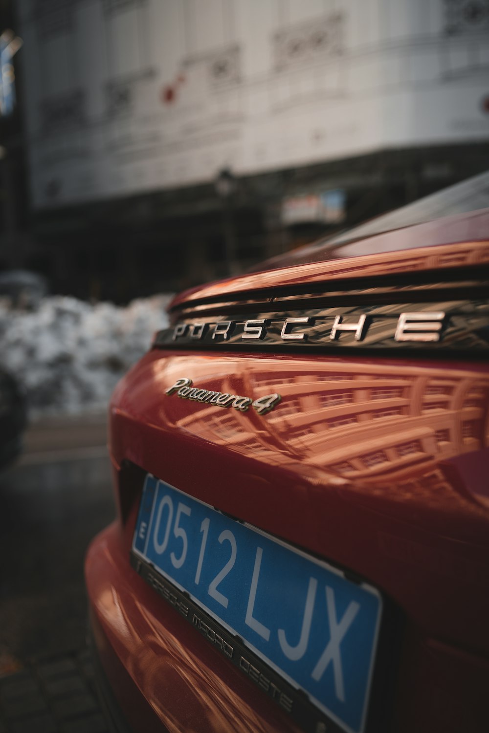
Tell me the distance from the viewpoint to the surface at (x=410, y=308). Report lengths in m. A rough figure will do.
It's about 0.77 meters away.

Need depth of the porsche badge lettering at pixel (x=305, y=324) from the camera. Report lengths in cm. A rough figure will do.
Looks like 87 centimeters.

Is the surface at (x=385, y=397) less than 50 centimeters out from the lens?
No.

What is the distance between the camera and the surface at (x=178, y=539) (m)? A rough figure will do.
Around 0.95 meters.

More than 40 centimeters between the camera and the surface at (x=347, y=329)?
Yes.

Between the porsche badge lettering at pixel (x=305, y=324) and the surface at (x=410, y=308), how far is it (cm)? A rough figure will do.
13 centimeters or so.

